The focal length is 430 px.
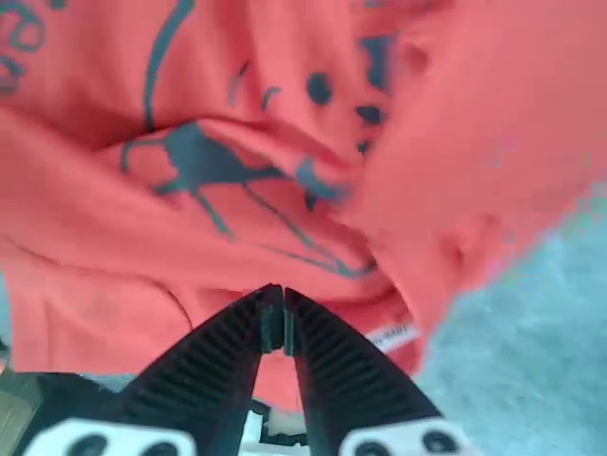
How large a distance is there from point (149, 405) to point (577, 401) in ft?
0.839

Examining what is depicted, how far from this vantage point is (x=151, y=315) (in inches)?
8.13

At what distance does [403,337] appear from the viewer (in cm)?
18.9

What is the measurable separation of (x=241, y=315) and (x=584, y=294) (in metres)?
0.167

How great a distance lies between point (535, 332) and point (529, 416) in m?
0.078

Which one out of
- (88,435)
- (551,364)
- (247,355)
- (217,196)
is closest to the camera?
(88,435)

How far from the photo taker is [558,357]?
223mm

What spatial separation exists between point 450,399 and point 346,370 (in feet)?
0.605

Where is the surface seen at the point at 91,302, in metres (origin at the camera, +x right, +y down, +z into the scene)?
(-0.097, 0.037, 0.203)

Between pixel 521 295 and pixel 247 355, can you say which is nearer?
pixel 247 355

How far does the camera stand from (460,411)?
0.256 metres

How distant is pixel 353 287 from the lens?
0.613ft

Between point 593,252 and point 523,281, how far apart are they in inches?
1.18

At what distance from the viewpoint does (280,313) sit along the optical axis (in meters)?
0.122

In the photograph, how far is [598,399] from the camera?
0.796 feet

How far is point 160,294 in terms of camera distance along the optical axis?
0.201 m

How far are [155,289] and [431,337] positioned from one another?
0.138m

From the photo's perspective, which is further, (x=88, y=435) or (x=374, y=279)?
(x=374, y=279)

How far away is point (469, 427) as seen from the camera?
0.265 metres

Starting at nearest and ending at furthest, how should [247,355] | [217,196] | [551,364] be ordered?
[247,355] < [217,196] < [551,364]

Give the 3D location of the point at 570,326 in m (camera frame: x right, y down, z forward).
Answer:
(0.131, 0.050, 0.209)

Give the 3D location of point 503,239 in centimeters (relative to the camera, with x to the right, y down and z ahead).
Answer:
(8.0, 0.6, 17.0)

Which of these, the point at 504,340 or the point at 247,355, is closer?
the point at 247,355
